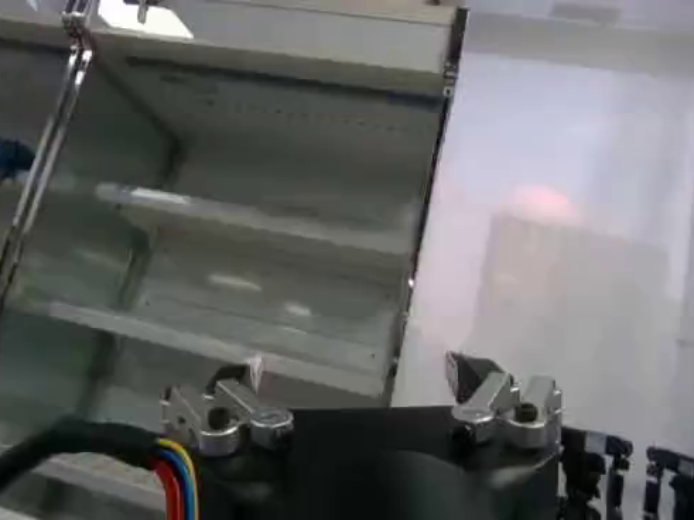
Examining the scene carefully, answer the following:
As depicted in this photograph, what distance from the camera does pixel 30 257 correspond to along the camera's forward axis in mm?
1161

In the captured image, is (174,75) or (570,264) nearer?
(174,75)

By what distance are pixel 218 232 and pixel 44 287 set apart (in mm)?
479

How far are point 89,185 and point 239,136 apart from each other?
0.500 meters

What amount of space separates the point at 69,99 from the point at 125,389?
88.8cm

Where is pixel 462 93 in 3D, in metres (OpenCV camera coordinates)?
(0.452, -0.647, 1.838)

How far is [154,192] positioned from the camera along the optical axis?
131.5cm

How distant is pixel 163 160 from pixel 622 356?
1733 millimetres

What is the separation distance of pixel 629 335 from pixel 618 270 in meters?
0.229

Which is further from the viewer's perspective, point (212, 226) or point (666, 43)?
point (666, 43)

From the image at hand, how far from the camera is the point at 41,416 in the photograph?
129.7 cm

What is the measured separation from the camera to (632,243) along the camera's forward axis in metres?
1.664

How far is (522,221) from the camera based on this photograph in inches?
67.16

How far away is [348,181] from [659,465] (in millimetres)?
1241

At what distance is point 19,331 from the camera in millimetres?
1171

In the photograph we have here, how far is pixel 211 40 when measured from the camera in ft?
3.747

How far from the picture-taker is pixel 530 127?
178.0 cm

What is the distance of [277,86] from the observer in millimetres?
1238

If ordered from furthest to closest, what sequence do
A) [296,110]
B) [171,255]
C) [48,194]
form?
1. [171,255]
2. [296,110]
3. [48,194]

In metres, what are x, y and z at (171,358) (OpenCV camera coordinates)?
(-0.572, 0.320, 1.518)

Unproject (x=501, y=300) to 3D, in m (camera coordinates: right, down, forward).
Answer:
(0.544, 0.143, 1.652)

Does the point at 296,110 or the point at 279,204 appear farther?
the point at 279,204

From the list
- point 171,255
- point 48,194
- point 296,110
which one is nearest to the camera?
point 48,194
